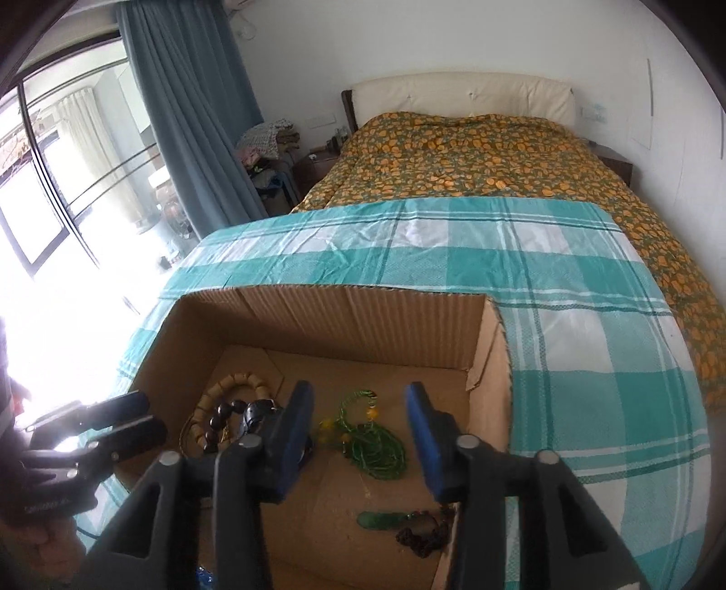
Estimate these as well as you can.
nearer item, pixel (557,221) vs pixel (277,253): pixel (557,221)
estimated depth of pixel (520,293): 10.3 in
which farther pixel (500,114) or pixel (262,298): pixel (500,114)
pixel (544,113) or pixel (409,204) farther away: pixel (544,113)
